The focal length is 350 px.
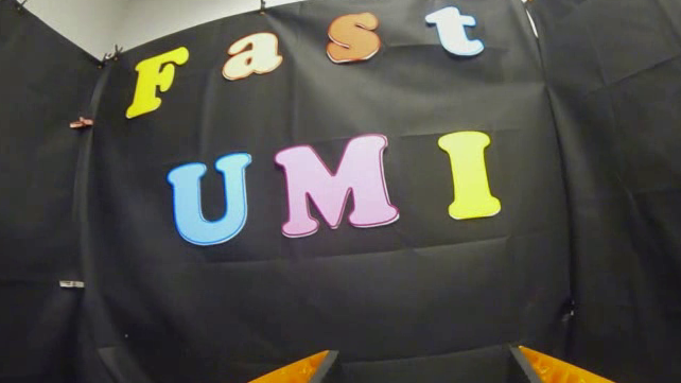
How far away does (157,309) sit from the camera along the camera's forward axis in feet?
3.147

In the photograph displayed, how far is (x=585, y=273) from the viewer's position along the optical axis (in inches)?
33.68

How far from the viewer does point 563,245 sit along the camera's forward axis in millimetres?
919

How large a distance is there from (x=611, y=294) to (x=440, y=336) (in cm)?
53.2

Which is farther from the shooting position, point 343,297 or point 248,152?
point 248,152

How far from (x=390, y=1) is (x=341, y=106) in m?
0.626

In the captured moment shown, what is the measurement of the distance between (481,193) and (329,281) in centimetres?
52.1

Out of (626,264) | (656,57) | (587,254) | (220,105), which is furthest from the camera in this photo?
(220,105)

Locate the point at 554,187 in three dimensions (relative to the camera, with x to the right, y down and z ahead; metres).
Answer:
(0.669, -0.023, 0.951)

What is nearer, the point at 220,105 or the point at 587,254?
the point at 587,254

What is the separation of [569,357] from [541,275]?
38.6 centimetres

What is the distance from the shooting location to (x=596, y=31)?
2.555ft

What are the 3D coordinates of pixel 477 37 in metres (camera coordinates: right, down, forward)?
(0.481, -0.686, 1.131)

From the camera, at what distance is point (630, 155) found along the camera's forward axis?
0.698 m

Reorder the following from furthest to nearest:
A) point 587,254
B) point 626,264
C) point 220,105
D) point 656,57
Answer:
point 220,105 > point 587,254 > point 626,264 > point 656,57

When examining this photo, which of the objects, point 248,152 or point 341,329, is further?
point 248,152

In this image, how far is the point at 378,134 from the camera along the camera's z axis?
1.026 meters

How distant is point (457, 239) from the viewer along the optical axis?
36.09 inches

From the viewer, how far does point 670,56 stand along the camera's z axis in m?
0.512

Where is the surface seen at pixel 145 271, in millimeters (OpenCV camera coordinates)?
(-659, 275, 992)

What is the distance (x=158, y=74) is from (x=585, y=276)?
1762 millimetres

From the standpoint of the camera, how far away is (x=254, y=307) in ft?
3.027

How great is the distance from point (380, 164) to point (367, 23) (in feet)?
2.172
